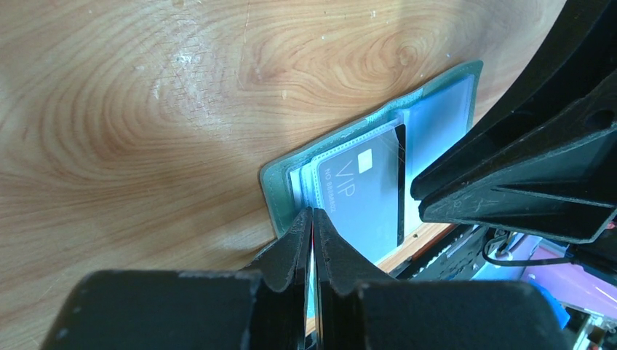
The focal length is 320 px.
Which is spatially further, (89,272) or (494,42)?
(494,42)

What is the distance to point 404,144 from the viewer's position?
17.5 cm

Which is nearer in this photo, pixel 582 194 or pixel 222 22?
pixel 222 22

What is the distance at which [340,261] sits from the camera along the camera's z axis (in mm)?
86

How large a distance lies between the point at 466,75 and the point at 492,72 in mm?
43

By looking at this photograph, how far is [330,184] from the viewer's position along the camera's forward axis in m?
0.151

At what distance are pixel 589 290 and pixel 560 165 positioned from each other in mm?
757

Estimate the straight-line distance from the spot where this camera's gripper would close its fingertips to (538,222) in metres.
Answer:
0.115

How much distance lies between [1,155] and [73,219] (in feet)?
0.078

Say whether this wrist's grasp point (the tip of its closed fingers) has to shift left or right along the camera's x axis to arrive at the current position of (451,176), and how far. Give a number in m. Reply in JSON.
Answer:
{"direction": "right", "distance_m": 0.073}

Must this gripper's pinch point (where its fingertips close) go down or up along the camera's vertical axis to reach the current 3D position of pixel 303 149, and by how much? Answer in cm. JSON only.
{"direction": "up", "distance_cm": 3.0}

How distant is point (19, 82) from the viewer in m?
0.072

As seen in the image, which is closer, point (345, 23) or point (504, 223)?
point (345, 23)

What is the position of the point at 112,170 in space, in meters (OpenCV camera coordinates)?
(-0.060, -0.002, 0.092)

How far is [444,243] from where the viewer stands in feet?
1.049

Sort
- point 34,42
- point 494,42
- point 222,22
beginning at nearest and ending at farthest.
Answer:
point 34,42, point 222,22, point 494,42

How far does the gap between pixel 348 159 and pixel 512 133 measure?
0.080 meters

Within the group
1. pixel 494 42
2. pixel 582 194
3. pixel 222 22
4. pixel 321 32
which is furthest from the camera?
pixel 494 42

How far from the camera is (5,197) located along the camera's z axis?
0.259 ft

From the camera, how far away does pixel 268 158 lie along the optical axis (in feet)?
0.419

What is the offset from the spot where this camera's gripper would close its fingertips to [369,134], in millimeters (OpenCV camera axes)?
(29, -39, 5)

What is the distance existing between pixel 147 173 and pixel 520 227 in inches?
6.67

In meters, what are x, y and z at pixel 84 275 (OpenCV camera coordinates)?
(-0.074, 0.031, 0.099)

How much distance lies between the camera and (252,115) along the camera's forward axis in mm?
115

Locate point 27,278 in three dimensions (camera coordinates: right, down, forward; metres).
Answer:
(-0.083, 0.029, 0.090)

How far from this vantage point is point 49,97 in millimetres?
77

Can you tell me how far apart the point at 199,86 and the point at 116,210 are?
0.047 meters
